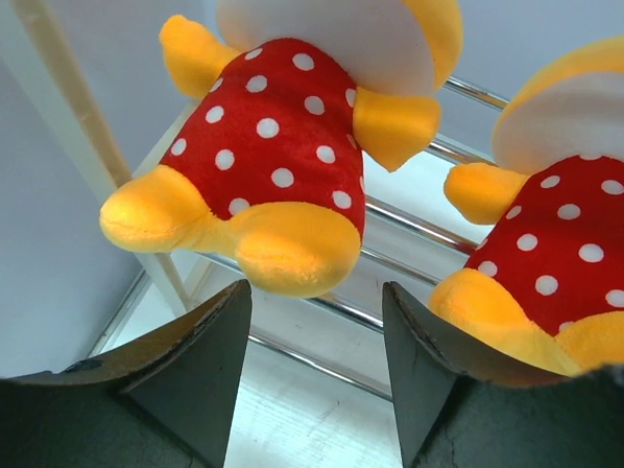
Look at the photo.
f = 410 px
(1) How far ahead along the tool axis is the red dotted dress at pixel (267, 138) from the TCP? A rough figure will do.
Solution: 2 inches.
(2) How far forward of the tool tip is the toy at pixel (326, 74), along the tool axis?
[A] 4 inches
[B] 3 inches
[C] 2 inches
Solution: B
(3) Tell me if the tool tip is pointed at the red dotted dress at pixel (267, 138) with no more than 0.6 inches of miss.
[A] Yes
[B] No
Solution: B
